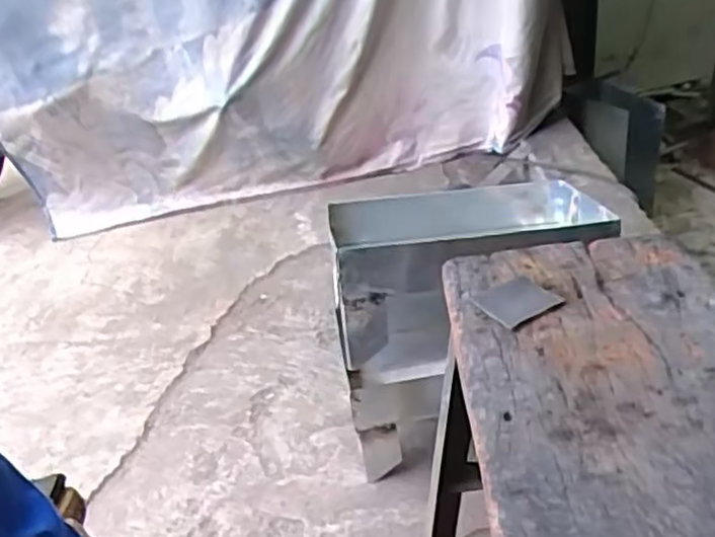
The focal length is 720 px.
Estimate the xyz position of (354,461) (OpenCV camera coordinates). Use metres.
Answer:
(-0.004, 0.288, 1.070)

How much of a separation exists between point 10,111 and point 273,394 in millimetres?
956

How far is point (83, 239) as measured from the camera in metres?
1.776

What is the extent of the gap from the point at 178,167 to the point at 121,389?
670mm

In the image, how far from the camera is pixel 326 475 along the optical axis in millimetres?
1051

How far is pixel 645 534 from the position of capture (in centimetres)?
45.2

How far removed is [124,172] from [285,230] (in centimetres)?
46.1

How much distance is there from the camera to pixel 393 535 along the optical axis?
0.952 m

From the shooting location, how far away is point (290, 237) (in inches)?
65.87

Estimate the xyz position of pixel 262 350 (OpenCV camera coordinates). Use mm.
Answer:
(-176, 152, 1335)

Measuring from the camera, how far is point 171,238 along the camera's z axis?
5.661 ft

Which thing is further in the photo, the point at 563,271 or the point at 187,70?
the point at 187,70

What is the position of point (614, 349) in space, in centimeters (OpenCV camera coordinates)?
(21.9, 6.9, 61.1)

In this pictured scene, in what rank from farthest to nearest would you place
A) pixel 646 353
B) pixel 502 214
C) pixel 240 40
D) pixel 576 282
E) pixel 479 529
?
pixel 240 40
pixel 502 214
pixel 479 529
pixel 576 282
pixel 646 353

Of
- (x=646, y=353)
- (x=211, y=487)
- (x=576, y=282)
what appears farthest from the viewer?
(x=211, y=487)

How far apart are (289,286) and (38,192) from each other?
0.791 m

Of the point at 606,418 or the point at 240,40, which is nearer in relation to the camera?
the point at 606,418

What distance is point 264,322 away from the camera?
1.400 m

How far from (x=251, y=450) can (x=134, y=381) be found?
317mm

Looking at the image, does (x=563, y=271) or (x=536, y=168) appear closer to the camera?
(x=563, y=271)

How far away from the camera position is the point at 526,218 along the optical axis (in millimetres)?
1184

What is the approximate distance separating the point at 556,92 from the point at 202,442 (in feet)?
3.571

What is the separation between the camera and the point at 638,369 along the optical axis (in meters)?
0.582
